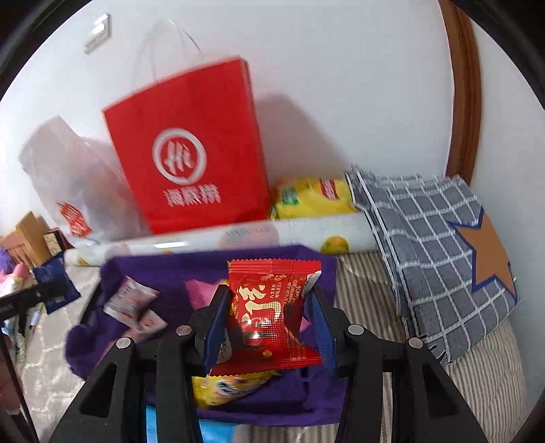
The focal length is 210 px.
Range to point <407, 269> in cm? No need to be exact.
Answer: 19 centimetres
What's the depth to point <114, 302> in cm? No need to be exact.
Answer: 23 centimetres
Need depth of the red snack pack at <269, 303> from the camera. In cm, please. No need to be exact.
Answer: 9 centimetres
